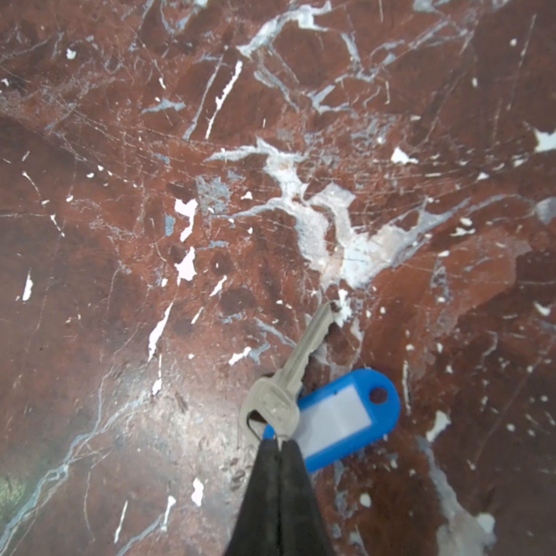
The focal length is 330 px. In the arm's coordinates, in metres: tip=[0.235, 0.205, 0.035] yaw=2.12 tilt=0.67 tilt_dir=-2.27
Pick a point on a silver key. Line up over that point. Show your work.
Silver key: pixel (297, 367)
Where the gripper would land: (289, 426)
Error right in the picture ≈ 0.004 m
Error up in the picture ≈ 0.021 m
Picture right, in the arm's axes = (cos(yaw), sin(yaw)) = (cos(2.12), sin(2.12)) = (-0.522, 0.853)
Picture up, in the arm's axes = (-sin(yaw), cos(yaw)) = (-0.853, -0.522)
Move = error right × picture right + error up × picture up = 0.004 × (-0.522, 0.853) + 0.021 × (-0.853, -0.522) = (-0.020, -0.008) m
New position = tip + move = (0.235, 0.205) + (-0.020, -0.008) = (0.215, 0.197) m
Distance to move = √((-0.020)² + (-0.008)²) = 0.022 m
Already lined up (within 0.02 m)? 0.022 ≥ 0.02, so no
